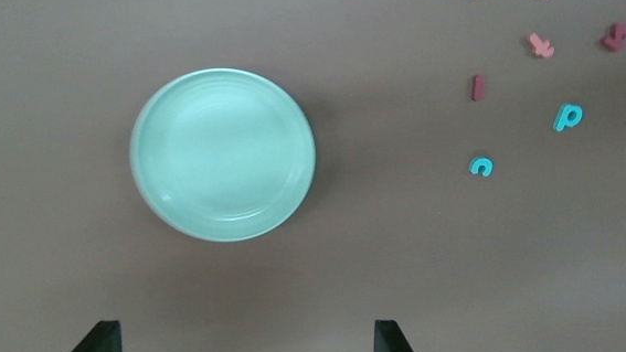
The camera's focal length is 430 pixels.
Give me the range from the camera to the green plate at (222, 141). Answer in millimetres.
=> 481 mm
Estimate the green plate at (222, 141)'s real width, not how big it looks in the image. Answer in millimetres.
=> 199 mm
